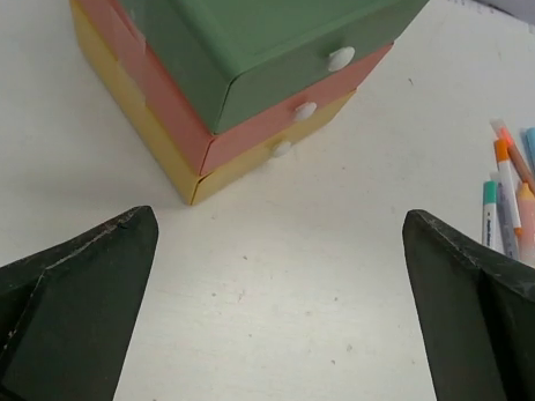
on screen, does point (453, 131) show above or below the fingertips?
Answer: Point (453, 131) appears above the fingertips in the image.
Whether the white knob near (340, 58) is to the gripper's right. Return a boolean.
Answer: true
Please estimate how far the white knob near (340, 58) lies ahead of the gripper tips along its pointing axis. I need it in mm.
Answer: 160 mm or so.
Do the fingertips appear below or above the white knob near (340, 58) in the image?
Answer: In the image, the fingertips are below the white knob near (340, 58).
